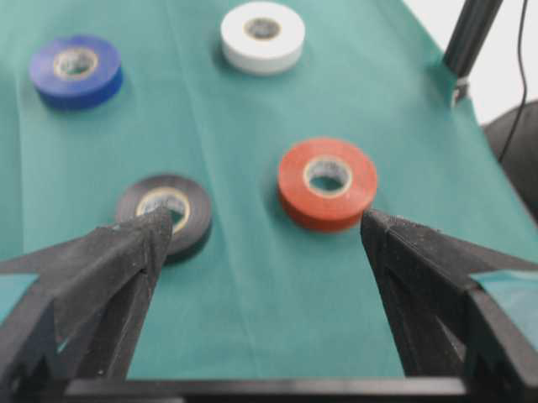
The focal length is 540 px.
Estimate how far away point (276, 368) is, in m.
0.33
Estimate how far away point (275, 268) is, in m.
0.37
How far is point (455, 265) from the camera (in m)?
0.11
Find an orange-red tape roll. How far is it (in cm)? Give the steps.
Location: (318, 209)
Edge pixels: (278, 184), (377, 184)
Size in pixels = 377 − 278 = 99 px
Physical size ≈ 7.3 cm
Distance = focal length × physical size ÷ size in pixels = 540 × 7.3 ÷ 99 = 39.8 cm
